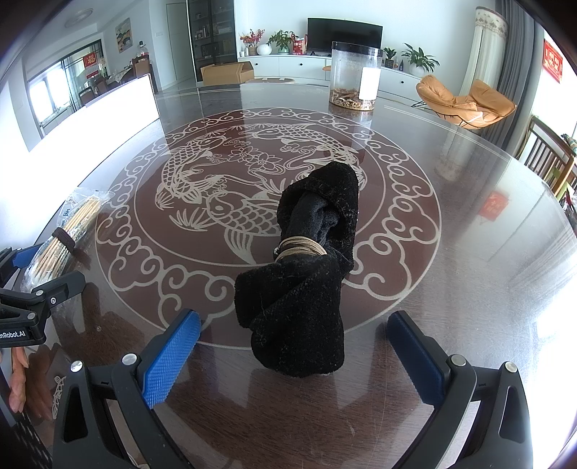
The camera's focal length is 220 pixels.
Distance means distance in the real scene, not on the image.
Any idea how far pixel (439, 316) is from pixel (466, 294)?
Looks like 0.033 meters.

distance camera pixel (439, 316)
Roughly 0.108 meters.

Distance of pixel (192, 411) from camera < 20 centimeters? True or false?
true

